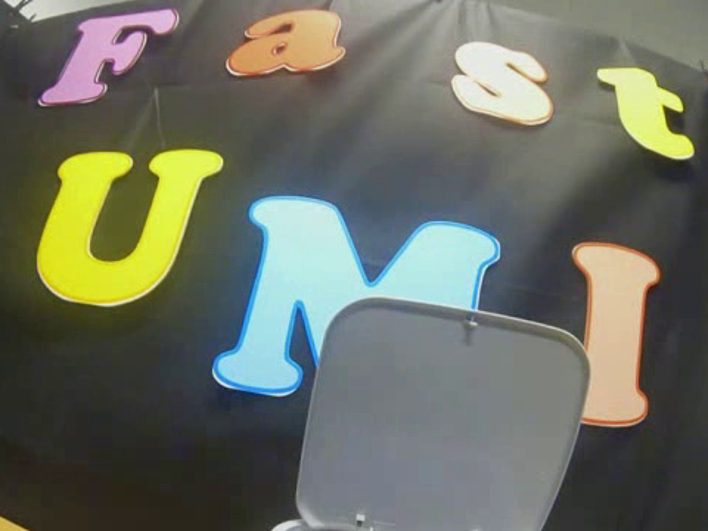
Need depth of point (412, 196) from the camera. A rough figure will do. Approximately 26 inches
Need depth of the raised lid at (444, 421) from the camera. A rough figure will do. Approximately 12 inches
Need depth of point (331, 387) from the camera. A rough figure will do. Approximately 12 inches
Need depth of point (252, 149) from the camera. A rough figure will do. Approximately 28 inches
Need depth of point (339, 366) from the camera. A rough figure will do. Approximately 12 inches
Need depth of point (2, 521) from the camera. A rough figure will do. Approximately 19 inches
